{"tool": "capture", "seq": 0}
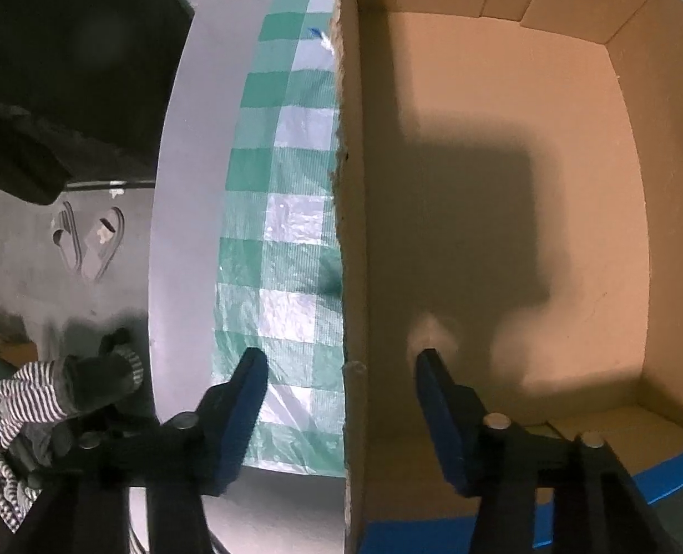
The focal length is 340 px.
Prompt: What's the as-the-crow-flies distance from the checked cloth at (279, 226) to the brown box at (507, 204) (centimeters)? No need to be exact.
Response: 14

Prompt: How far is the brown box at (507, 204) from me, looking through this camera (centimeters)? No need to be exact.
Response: 19

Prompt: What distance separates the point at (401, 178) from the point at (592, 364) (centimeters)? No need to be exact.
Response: 18

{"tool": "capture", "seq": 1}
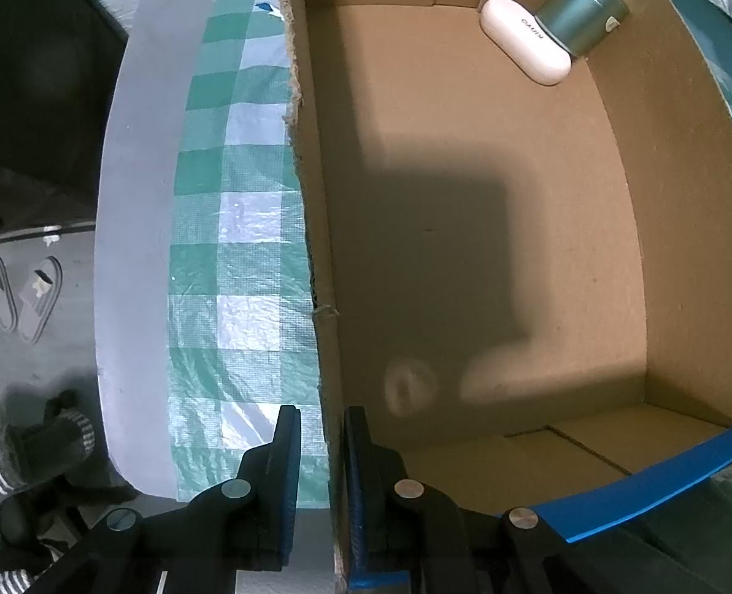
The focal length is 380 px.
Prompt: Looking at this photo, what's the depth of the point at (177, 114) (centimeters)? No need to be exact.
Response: 20

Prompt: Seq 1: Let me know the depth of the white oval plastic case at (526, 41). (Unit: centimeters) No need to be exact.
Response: 19

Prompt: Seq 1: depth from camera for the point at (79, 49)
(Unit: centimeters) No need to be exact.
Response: 47

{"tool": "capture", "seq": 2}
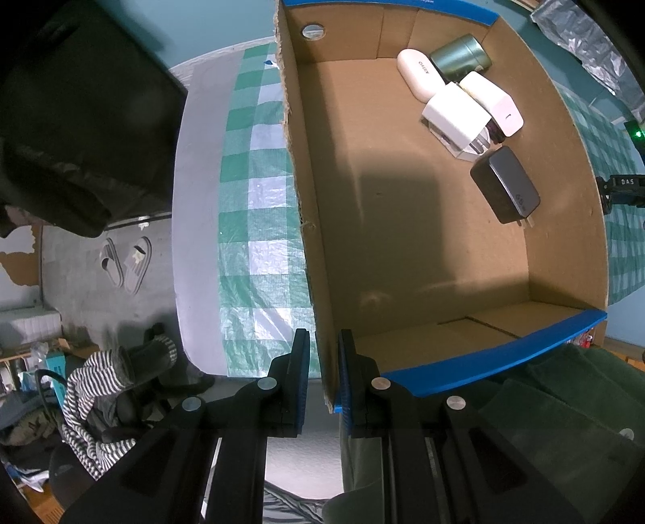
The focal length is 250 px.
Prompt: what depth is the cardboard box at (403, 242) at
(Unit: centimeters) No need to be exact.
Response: 21

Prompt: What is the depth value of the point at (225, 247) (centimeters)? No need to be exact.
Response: 22

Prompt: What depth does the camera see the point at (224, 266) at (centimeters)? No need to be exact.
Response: 22

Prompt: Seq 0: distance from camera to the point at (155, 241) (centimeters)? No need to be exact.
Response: 21

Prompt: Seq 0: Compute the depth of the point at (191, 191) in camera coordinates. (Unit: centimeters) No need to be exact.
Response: 21

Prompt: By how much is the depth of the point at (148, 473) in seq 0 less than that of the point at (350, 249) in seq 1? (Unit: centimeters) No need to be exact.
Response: 14

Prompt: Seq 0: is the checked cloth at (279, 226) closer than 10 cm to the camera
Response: No.

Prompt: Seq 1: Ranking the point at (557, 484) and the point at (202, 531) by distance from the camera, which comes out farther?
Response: point at (557, 484)

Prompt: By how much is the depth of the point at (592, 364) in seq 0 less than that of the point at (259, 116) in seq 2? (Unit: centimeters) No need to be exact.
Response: 3

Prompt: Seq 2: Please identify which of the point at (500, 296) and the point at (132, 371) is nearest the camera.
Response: point at (500, 296)

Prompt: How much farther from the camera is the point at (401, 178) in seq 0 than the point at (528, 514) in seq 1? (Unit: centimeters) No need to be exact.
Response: 13

